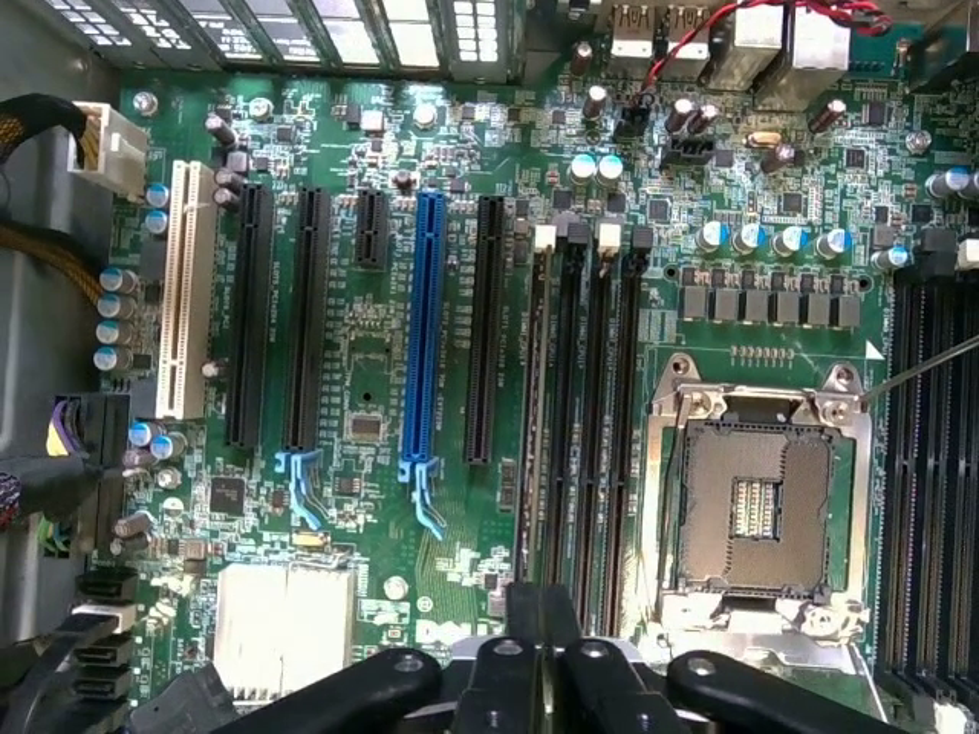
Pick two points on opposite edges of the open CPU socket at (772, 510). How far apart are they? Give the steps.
Physical size ≈ 7.7 cm
Edges: (642, 503), (865, 516)
Apparent size = √((865 - 642)² + (516 - 503)²) = 223 px
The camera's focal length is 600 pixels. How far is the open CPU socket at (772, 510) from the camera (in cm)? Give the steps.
Depth = focal length · physical size / apparent size = 600 · 7.7 / 223 = 20.7 cm
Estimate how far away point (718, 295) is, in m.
0.202
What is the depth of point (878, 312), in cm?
20.7
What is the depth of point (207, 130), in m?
0.213
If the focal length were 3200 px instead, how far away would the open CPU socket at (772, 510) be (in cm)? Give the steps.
Depth = focal length · physical size / apparent size = 3200 · 7.7 / 223 = 110.5 cm
